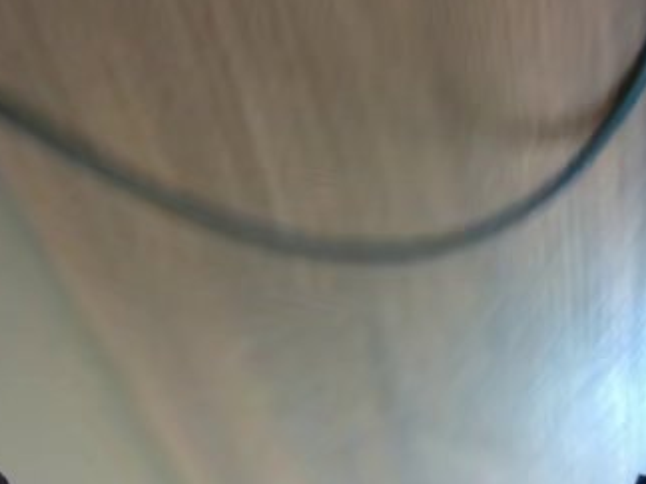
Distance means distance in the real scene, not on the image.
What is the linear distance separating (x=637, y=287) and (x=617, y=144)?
0.046 meters

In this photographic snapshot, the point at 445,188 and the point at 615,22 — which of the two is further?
the point at 445,188

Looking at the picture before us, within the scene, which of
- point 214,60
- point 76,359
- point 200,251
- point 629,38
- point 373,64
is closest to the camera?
point 629,38

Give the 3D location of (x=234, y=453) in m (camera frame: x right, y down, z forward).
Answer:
(-0.064, 0.153, 0.461)

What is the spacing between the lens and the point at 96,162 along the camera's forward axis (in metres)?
0.333

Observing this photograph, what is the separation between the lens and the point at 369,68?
0.198 m

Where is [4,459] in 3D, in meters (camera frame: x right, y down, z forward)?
(-0.229, 0.156, 0.458)

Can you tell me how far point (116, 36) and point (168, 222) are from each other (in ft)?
0.311

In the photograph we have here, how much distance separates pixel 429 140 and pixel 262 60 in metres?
0.066

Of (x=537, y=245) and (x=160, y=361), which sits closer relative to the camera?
(x=537, y=245)

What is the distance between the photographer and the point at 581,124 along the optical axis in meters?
0.168

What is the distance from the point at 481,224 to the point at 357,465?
201 mm

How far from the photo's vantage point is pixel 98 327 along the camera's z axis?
476 mm

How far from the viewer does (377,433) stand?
32.2 cm

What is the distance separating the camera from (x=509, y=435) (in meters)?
0.260

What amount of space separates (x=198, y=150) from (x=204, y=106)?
24 millimetres

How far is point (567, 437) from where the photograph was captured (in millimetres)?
239

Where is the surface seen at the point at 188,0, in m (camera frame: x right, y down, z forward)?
(-0.047, -0.083, 0.228)

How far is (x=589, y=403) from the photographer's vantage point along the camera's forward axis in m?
0.223

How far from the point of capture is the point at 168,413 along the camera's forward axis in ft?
1.622

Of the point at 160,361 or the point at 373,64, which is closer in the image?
the point at 373,64

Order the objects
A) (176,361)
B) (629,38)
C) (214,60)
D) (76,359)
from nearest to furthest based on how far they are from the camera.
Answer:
(629,38) → (214,60) → (176,361) → (76,359)

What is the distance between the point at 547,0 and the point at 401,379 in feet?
0.573
